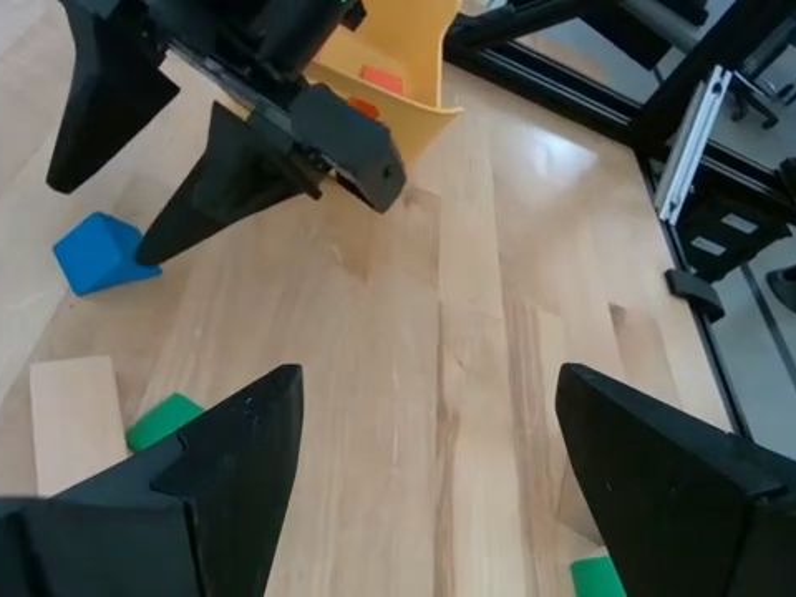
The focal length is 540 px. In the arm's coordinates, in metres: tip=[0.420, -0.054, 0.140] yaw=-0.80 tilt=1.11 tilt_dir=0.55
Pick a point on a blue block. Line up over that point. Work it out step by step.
Blue block: pixel (97, 247)
Where the gripper would land: (261, 571)
Error right in the image ≈ -0.098 m
Error up in the image ≈ 0.116 m
Image right, in the arm's axes = (cos(yaw), sin(yaw)) = (cos(-0.80), sin(-0.80)) = (0.697, -0.717)
Image up, in the arm's axes = (-sin(yaw), cos(yaw)) = (0.717, 0.697)
Move = error right × image right + error up × image up = -0.098 × (0.697, -0.717) + 0.116 × (0.717, 0.697) = (0.015, 0.151) m
Target = tip + move = (0.420, -0.054) + (0.015, 0.151) = (0.435, 0.097) m
Distance to move = √(0.015² + 0.151²) = 0.152 m
Lined up before the move (within 0.02 m)? 0.152 ≥ 0.02, so no
